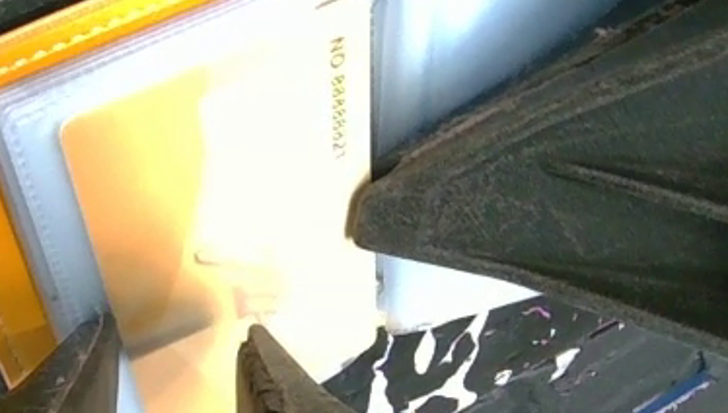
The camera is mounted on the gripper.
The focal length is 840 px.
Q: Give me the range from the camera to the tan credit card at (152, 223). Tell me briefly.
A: The camera is 5.4 inches from the tan credit card at (152, 223).
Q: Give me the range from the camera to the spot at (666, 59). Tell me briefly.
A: The camera is 5.3 inches from the spot at (666, 59).
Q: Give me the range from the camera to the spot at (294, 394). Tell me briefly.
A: The camera is 4.1 inches from the spot at (294, 394).
